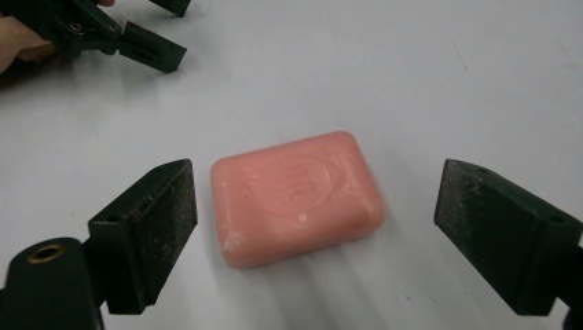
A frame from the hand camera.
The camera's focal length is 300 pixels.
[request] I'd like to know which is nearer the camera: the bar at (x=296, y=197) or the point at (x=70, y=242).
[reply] the point at (x=70, y=242)
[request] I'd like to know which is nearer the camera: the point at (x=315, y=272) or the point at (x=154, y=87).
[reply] the point at (x=315, y=272)
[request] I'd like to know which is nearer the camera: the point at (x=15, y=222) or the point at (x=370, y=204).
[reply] the point at (x=370, y=204)
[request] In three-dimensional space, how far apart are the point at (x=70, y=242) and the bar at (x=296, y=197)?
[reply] 8.9 cm
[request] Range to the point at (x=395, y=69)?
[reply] 21.6 cm
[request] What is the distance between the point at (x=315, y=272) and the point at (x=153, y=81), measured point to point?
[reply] 18.2 cm
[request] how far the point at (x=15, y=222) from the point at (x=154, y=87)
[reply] 11.8 cm
